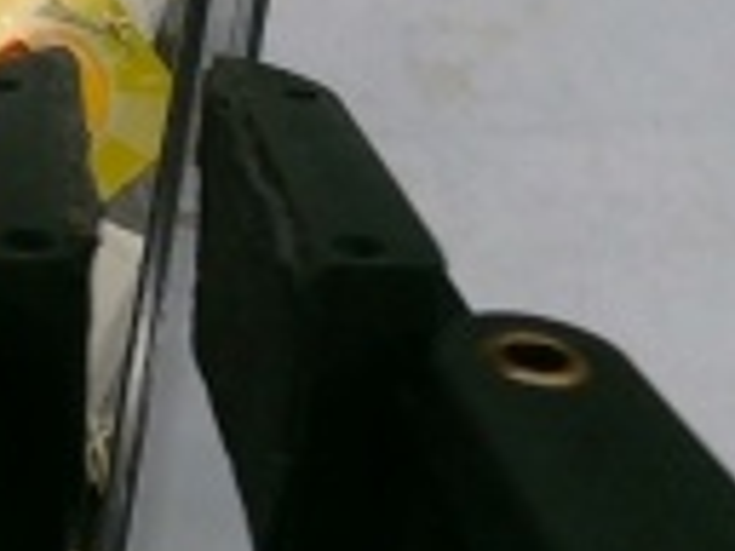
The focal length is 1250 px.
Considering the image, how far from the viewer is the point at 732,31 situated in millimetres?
263

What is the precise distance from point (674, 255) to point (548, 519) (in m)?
0.17

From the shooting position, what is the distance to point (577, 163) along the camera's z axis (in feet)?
0.77

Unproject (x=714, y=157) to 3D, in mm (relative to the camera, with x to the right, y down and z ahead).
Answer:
(59, -22, 242)

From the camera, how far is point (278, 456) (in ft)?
0.28

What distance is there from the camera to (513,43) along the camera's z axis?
251mm

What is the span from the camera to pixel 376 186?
0.288 feet

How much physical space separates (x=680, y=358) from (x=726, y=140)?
0.05 meters

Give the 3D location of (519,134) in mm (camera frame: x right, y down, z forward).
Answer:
(26, -26, 237)

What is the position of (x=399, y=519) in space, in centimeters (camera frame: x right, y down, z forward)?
(0.1, 1.5, 8.5)

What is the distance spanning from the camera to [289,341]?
0.08 metres

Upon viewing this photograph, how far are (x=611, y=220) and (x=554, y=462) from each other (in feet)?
0.53

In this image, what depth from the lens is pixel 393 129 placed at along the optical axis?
0.23 m

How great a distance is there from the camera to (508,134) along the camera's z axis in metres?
0.24

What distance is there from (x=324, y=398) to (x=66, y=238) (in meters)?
0.02

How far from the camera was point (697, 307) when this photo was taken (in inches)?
8.71
